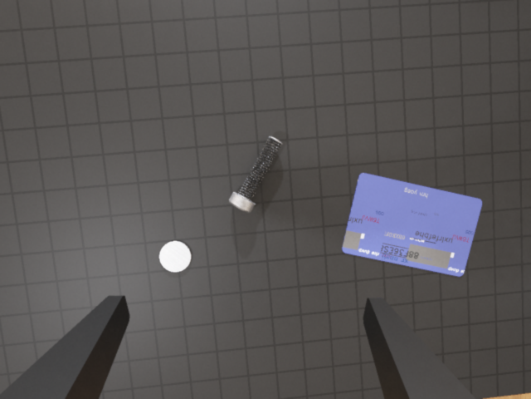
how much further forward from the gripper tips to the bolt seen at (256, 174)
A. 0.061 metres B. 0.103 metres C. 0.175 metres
B
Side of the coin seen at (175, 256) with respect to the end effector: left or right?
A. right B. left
B
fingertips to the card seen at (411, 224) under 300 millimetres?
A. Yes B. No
A
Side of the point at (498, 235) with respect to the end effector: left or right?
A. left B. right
B
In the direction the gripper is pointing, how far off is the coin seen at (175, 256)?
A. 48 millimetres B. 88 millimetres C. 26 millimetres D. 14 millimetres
B
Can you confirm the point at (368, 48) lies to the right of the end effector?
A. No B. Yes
B
